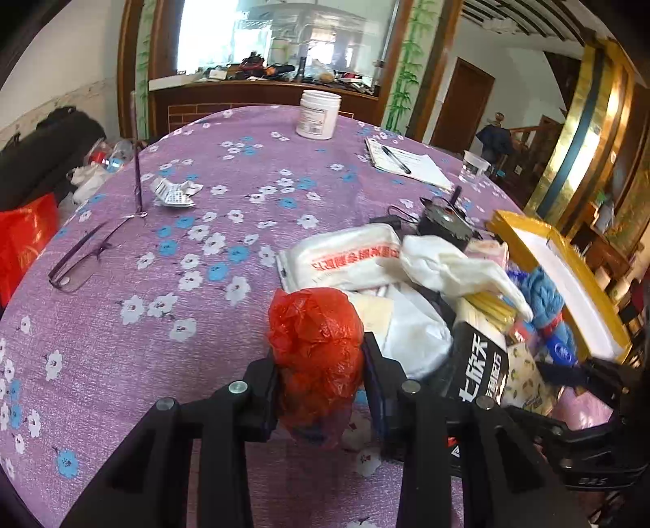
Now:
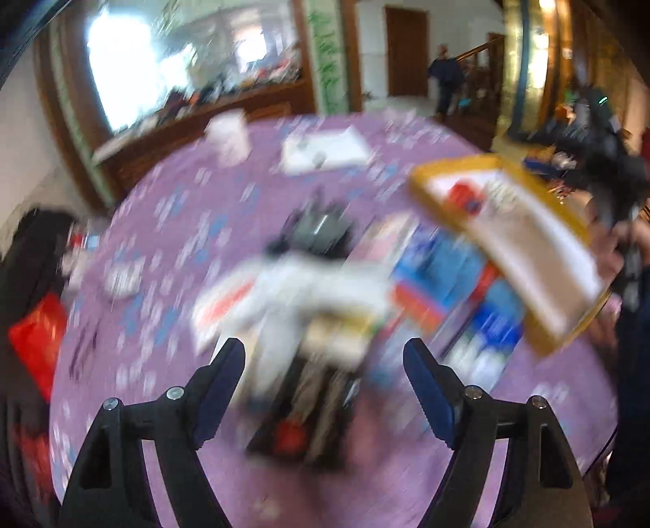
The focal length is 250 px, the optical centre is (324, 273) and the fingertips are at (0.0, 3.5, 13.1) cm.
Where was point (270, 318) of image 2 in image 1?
[401, 290]
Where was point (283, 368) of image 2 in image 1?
[439, 340]
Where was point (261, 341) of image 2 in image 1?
[398, 310]
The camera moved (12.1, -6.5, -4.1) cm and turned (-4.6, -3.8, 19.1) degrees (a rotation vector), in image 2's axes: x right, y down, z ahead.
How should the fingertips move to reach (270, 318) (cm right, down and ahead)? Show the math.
In image 1: (401, 290)
Lens distortion: small
Corrected for the turn = (401, 290) rotated by (4.6, 3.8, -19.1) degrees = (417, 241)
Parallax in x = 417 − 270 = 147 px
Pixels from centre = 417 − 324 = 93 px
Depth = (focal length × move right − pixels from centre × move ahead) ÷ parallax = (250 × 12.1 − 93 × (-4.1)) ÷ 147 = (3025 − (-381.3)) ÷ 147 = 3406.3 ÷ 147 = 23.2 cm
Right of the camera = (x − centre x) × depth ÷ focal length = (270 − 324) × 23.2 ÷ 250 = -5.0 cm
Down from the camera = (y − centre y) × depth ÷ focal length = (318 − 273) × 23.2 ÷ 250 = 4.2 cm
From the fingertips = (right, down, depth) − fingertips = (-5.0, 4.2, 23.2) − (0.0, 3.5, 13.1) = (-5.0, 0.7, 10.1) cm
Between the fingers? no
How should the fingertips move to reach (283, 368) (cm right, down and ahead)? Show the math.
In image 1: (439, 340)
Lens distortion: significant, but it mostly cancels in the depth
Corrected for the turn = (439, 340) rotated by (4.6, 3.8, -19.1) degrees = (471, 277)
Parallax in x = 471 − 283 = 188 px
Pixels from centre = 471 − 324 = 147 px
Depth = (focal length × move right − pixels from centre × move ahead) ÷ parallax = (250 × 12.1 − 147 × (-4.1)) ÷ 188 = (3025 − (-602.7)) ÷ 188 = 3627.7 ÷ 188 = 19.3 cm
Right of the camera ≈ -3.4 cm
Down from the camera ≈ 7.8 cm
From the fingertips = (right, down, depth) − fingertips = (-3.4, 7.8, 19.3) − (0.0, 3.5, 13.1) = (-3.4, 4.3, 6.2) cm
Between the fingers? no
